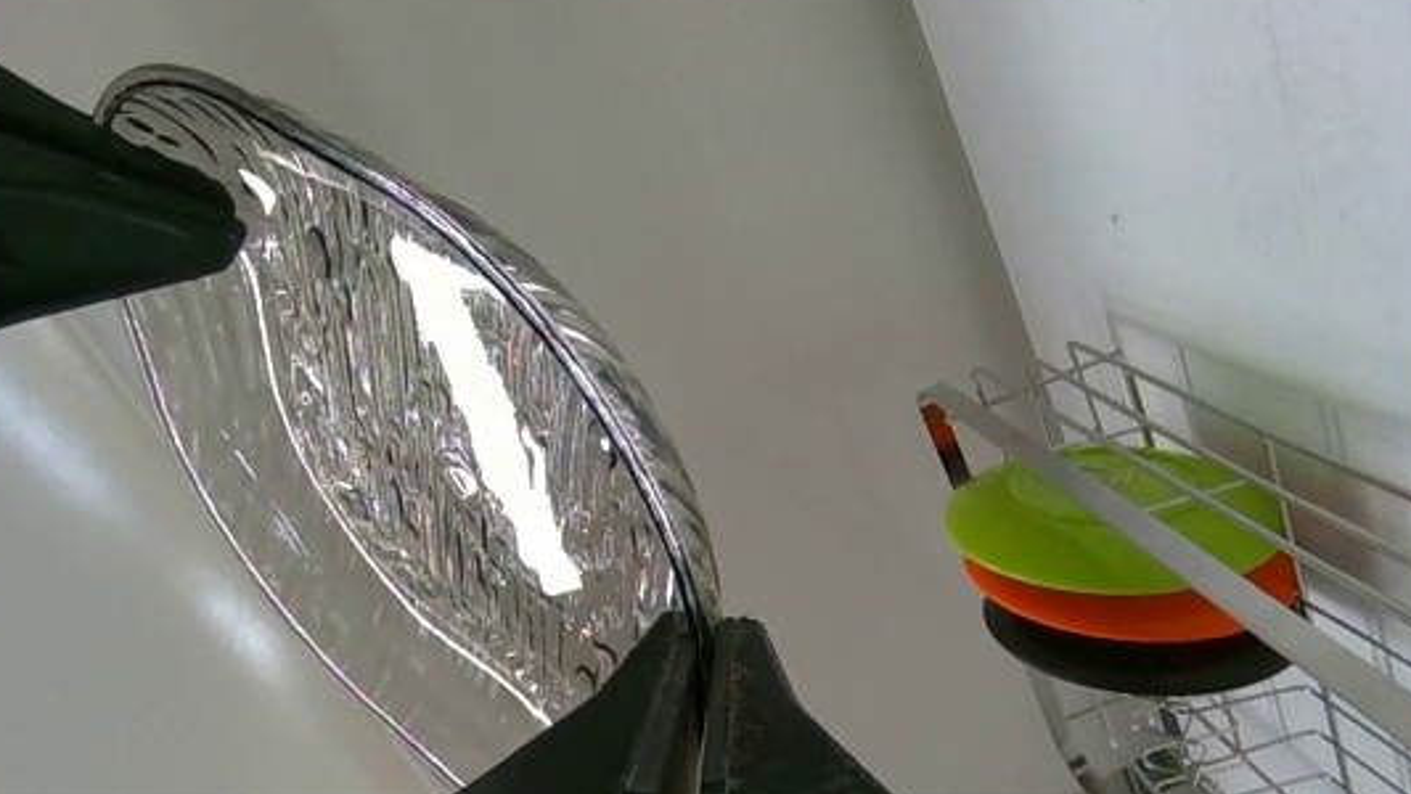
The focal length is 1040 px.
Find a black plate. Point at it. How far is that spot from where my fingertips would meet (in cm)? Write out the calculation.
Where the fingertips would meet: at (710, 638), depth ≈ 14.9 cm
Black plate: at (1205, 668), depth ≈ 44.5 cm
Ahead = object depth - fingertip depth = 44.5 - 14.9 = 29.6 cm
Right of the fingertips ≈ 20.2 cm
Down from the fingertips ≈ 4.7 cm
Distance = sqrt(ahead^2 + right^2 + down^2) = sqrt(29.6^2 + 20.2^2 + 4.7^2) = 36.1 cm
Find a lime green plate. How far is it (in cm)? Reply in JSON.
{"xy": [1012, 522], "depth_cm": 46.4}
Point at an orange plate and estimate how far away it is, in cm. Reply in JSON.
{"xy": [1129, 617], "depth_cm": 43.2}
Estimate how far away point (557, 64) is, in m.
0.608
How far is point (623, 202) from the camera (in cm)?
64.5
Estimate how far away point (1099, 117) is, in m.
0.479
